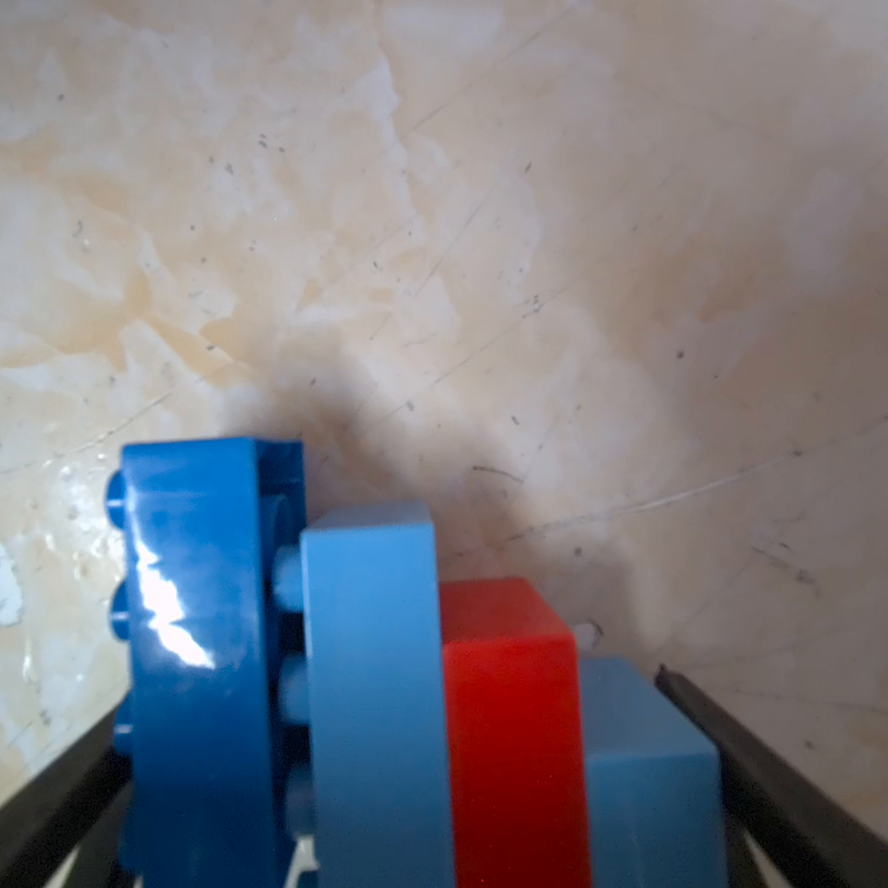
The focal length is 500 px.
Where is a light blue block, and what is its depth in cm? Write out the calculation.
Location: (650, 760)
Edge pixels: (586, 777), (718, 769)
Size in the image = √((718 - 586)² + (777 - 769)²) = 132 px
Real size ≈ 1.9 cm
Distance = focal length · real size / size in the image = 500 · 1.9 / 132 = 7.2 cm
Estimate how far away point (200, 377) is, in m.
0.102
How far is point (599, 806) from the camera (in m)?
0.070
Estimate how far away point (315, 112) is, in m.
0.104
